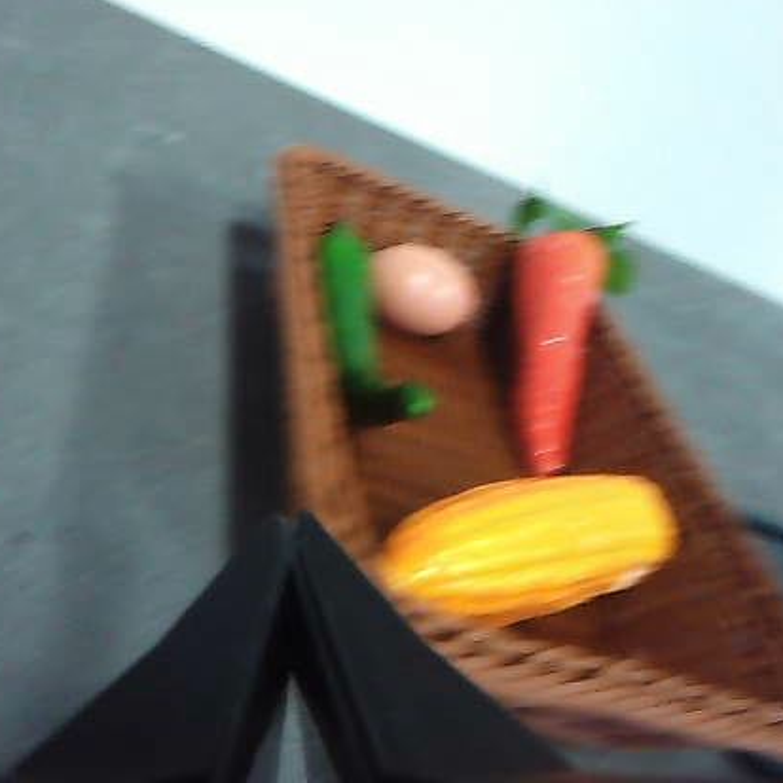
Tell me how to nudge the arm so it's aiming right at the basket seen at <734, 634>. Use a full sentence. To center the basket seen at <734, 634> on the tool axis, the gripper moves 0.158 meters to the right and 0.140 meters down.
What forward distance along the tool axis separates the fingertips from the basket seen at <734, 634>? Use a full sentence. Along the gripper's pointing direction, the basket seen at <734, 634> lies ahead of the fingertips by 0.147 meters.
